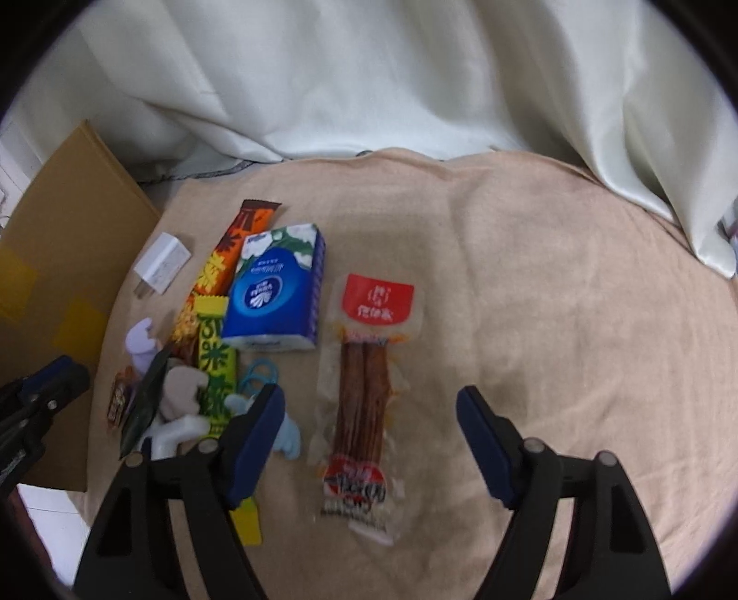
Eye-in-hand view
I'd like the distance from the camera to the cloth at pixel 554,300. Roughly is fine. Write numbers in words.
twelve centimetres
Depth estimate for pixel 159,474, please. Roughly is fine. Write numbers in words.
six centimetres
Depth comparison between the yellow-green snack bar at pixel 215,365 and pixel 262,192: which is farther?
pixel 262,192
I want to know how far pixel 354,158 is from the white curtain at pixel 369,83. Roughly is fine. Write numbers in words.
six centimetres
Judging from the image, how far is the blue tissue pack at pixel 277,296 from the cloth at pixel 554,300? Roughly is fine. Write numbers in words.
fourteen centimetres
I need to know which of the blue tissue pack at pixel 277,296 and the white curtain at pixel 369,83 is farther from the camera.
the white curtain
